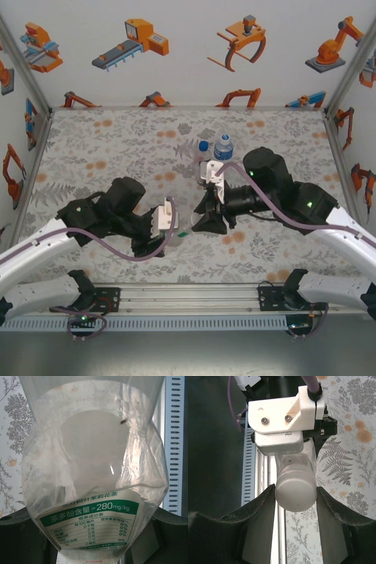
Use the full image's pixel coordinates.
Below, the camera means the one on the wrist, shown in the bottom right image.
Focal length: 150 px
the aluminium rail at 248,473 depth from viewpoint: 48.5 cm.
fingertip-to-aluminium rail at 248,473 lateral offset: Left 15.5 cm.
